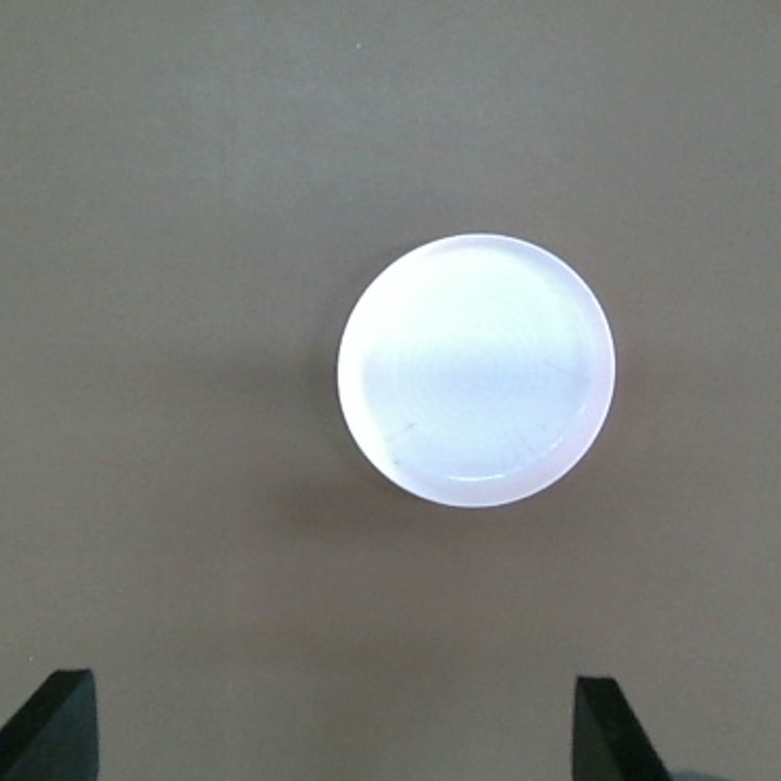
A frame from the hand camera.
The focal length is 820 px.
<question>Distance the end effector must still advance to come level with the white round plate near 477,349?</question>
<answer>about 39.7cm</answer>
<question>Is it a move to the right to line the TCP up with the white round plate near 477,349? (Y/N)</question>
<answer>Y</answer>
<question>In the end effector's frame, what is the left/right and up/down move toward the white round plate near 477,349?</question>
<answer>7.0cm to the right, 4.8cm up</answer>
